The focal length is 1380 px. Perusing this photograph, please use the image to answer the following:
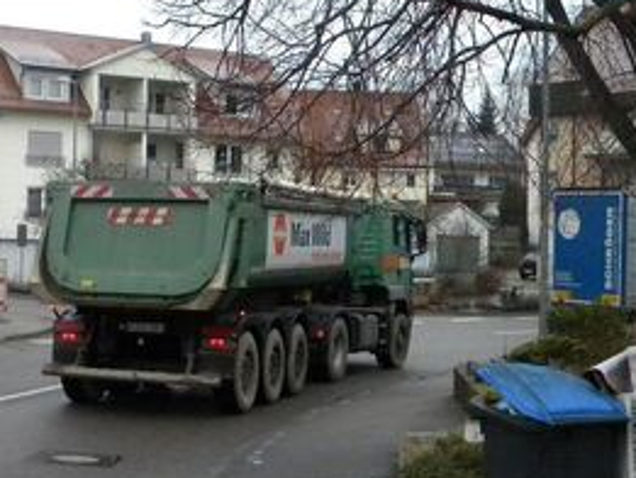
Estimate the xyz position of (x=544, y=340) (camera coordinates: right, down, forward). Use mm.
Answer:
(2581, 1162, 16287)

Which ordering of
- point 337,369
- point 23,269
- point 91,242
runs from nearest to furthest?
1. point 91,242
2. point 337,369
3. point 23,269

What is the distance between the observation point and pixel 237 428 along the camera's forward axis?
47.3 ft

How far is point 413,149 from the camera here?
353 inches

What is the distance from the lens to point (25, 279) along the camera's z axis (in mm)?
57828

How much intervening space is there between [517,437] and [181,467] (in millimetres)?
5859

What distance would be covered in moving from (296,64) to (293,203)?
30.8 ft

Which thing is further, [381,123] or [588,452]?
[381,123]

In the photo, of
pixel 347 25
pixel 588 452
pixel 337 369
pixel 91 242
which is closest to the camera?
pixel 588 452

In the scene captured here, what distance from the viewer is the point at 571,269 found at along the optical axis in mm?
30975

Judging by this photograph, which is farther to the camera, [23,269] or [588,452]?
[23,269]

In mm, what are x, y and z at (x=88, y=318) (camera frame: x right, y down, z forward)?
(-2636, 917, 15731)

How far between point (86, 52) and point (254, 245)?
59.1 meters

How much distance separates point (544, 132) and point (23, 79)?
5230 cm

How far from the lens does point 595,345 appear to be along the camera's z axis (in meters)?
15.6

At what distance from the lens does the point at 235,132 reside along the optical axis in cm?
941

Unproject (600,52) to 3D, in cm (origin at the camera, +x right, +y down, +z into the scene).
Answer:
(204, -136, 1036)

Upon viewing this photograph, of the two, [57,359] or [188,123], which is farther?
[57,359]

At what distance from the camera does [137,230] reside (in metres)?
15.4

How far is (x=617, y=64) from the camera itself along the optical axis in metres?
10.5

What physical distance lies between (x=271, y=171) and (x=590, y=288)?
68.1ft

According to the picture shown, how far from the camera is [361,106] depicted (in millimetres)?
8521

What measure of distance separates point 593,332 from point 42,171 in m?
52.3
